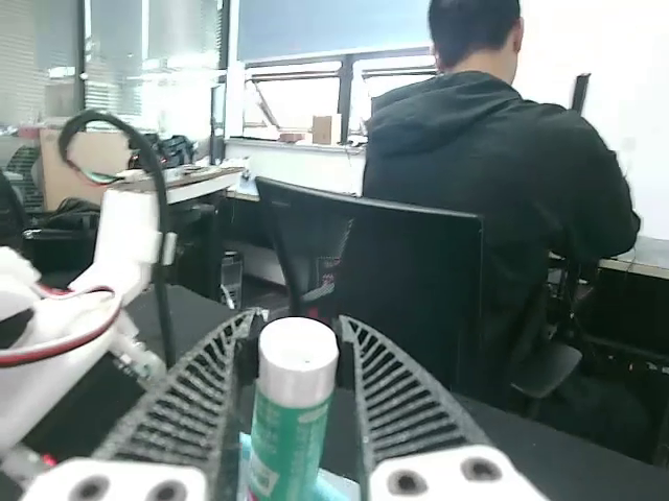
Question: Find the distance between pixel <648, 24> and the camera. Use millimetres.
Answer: About 1451 millimetres.

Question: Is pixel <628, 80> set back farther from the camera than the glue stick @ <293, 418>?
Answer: Yes.

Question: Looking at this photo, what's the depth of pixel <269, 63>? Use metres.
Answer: Close to 2.736 metres.

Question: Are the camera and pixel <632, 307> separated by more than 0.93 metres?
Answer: Yes.

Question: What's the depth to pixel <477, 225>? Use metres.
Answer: It's 0.624 metres away.

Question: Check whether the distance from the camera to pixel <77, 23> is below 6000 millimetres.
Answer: Yes.

